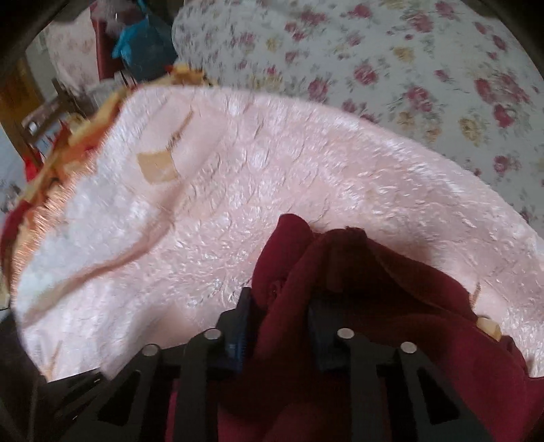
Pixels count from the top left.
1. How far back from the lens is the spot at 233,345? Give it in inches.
approximately 2.9 in
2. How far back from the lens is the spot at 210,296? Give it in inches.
approximately 5.8 in
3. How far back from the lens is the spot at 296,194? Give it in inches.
approximately 7.3 in
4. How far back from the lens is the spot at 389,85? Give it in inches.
approximately 5.3 in
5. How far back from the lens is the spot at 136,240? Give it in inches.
approximately 7.2 in
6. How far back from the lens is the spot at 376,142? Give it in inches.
approximately 5.5 in
